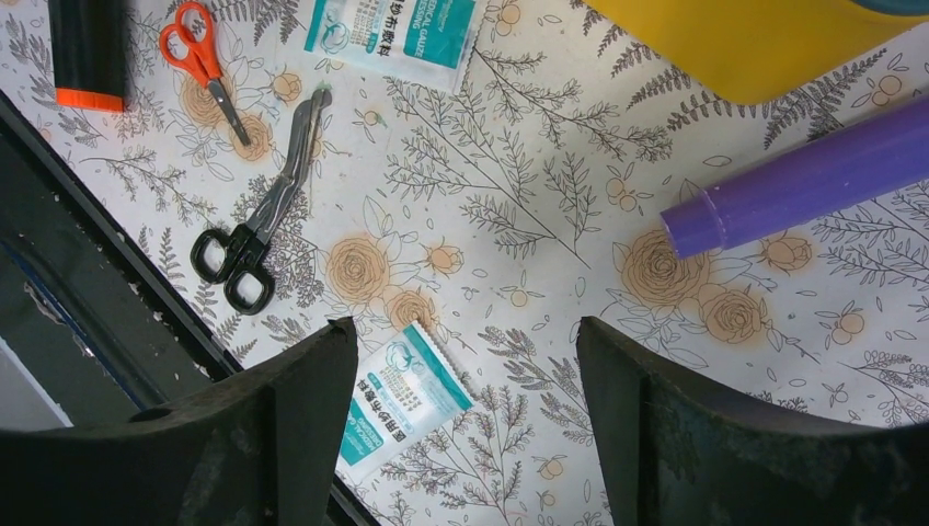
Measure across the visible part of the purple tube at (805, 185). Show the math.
Actual size: about 3.1 cm
Edge pixels: (792, 150), (818, 216)
Size in the image = sqrt((818 - 792)^2 + (216 - 150)^2) = 71 px
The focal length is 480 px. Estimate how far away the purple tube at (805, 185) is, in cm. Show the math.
Depth = focal length * actual size / size in the image = 480 * 3.1 / 71 = 21.0 cm
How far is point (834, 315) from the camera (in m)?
0.226
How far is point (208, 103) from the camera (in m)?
0.295
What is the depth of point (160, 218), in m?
0.314
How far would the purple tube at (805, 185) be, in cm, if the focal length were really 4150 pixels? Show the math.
Depth = focal length * actual size / size in the image = 4150 * 3.1 / 71 = 181.2 cm
